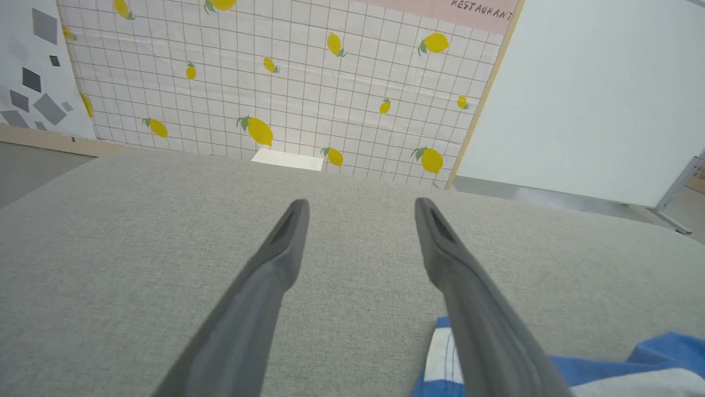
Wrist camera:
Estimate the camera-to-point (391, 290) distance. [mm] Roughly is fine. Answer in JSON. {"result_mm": 236}
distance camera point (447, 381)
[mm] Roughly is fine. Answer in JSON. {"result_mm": 170}
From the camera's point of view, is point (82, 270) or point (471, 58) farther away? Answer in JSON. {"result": "point (471, 58)"}
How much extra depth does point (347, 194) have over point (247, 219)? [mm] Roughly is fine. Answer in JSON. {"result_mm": 84}
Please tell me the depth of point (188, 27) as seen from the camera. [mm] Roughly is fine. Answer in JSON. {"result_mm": 723}
